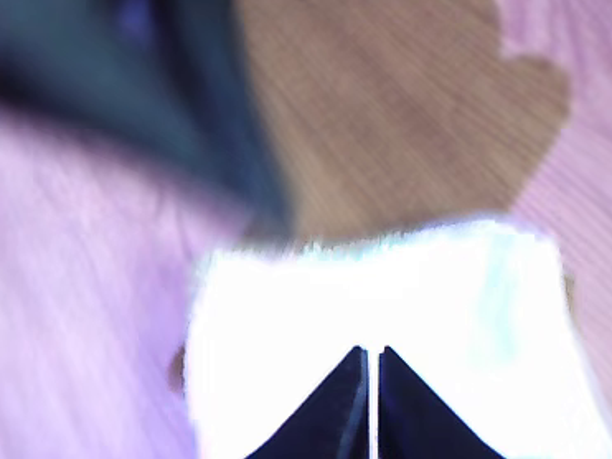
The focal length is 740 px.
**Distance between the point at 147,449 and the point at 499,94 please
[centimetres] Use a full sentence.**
The straight-line distance between the point at 147,449 and the point at 499,94 is 18 centimetres.

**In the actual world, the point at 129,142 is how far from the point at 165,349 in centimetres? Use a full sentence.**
The actual distance between the point at 129,142 and the point at 165,349 is close to 12 centimetres.

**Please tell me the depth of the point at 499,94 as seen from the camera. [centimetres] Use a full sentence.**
The range from the camera to the point at 499,94 is 28 centimetres.

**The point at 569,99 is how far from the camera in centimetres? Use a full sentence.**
The range from the camera to the point at 569,99 is 28 centimetres.

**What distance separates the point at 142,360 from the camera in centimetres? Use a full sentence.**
The z-distance from the camera to the point at 142,360 is 27 centimetres.

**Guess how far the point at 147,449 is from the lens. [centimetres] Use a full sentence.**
The point at 147,449 is at a depth of 25 centimetres.

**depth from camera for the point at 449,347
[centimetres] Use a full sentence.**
Relative to the camera, the point at 449,347 sits at a depth of 25 centimetres.

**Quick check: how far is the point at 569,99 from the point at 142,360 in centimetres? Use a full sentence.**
Between the point at 569,99 and the point at 142,360, the distance is 18 centimetres.

